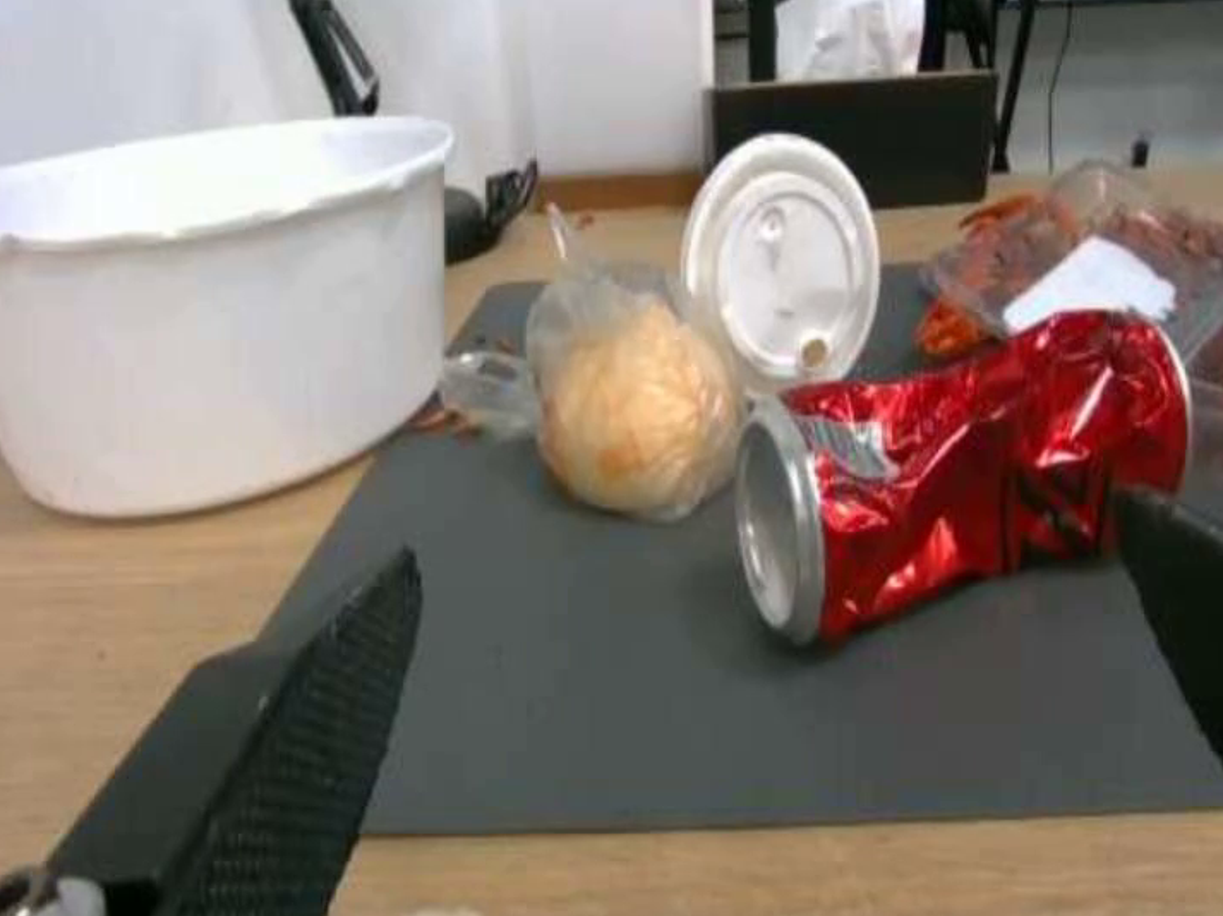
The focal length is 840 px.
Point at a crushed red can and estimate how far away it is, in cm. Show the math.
Location: (882, 491)
Edge pixels: (738, 535), (1189, 409)
Apparent span = sqrt((1189 - 738)**2 + (535 - 409)**2) = 468 px
Real span ~ 14.0 cm
Depth = focal length * real span / apparent span = 840 * 14.0 / 468 = 25.1 cm
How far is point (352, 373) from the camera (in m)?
0.348
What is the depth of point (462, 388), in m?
0.391
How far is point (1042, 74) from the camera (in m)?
2.527
